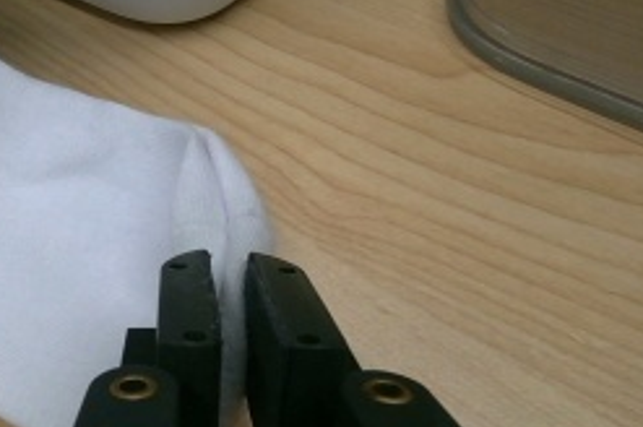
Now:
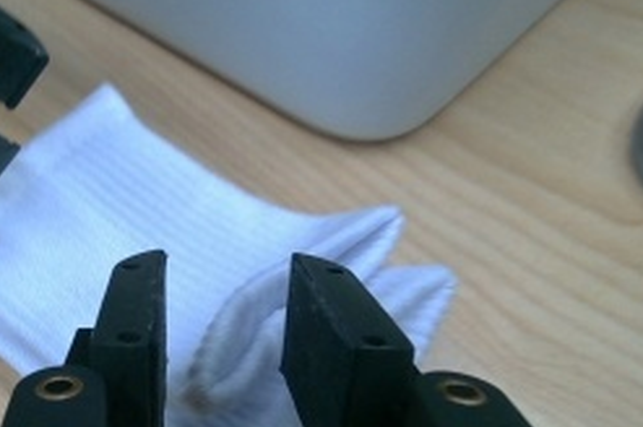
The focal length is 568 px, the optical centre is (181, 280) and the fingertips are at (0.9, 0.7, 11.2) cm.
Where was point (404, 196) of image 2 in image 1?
[218, 75]
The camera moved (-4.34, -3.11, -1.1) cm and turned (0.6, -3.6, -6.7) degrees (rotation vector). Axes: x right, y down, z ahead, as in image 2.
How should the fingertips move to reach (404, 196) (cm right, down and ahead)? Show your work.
Same point in image 1: (218, 75)
Lens distortion: small
Corrected for the turn = (218, 75) rotated by (-0.6, 3.6, 6.7) degrees = (277, 88)
Shift in x = 277 - 404 = -127 px
Pixels from centre = 277 - 181 = 96 px
Depth = (focal length * move right - pixels from centre * move ahead) / shift = (568 * (-4.34) - 96 * (-1.1)) / (-127) = (-2465.12 - (-105.6)) / (-127) = -2359.52 / (-127) = 18.6 cm
Right of the camera = (x - centre x) * depth / focal length = (404 - 181) * 18.6 / 568 = 7.3 cm
Down from the camera = (y - centre y) * depth / focal length = (196 - 280) * 18.6 / 568 = -2.8 cm
Offset = (right, down, depth) - fingertips = (7.3, -2.8, 18.6) - (0.9, 0.7, 11.2) = (6.4, -3.5, 7.4) cm
If I closed now, would that point be between the fingertips? no
